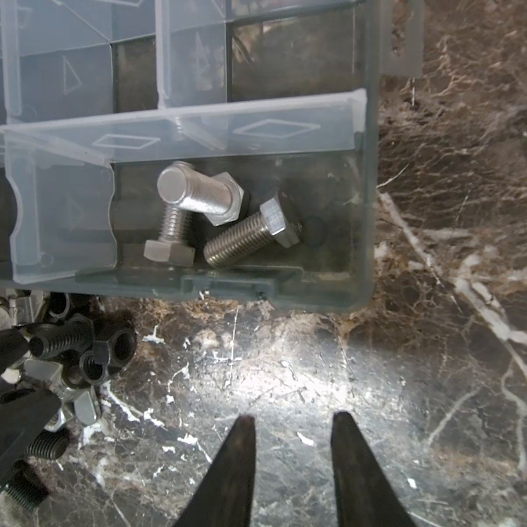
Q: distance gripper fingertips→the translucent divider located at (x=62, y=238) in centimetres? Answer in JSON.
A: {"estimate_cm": 13.9}
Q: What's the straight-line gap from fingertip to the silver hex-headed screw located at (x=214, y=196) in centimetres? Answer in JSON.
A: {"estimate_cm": 9.3}
